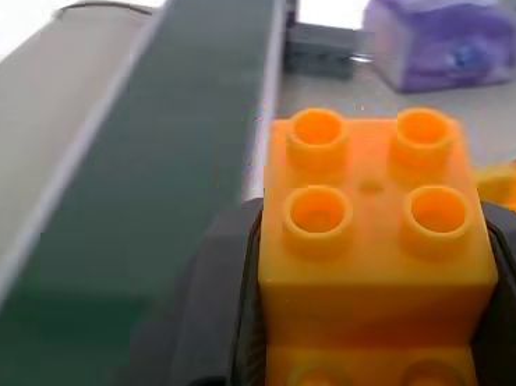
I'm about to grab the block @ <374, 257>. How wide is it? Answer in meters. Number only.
0.03
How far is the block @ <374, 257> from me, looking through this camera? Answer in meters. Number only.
0.07
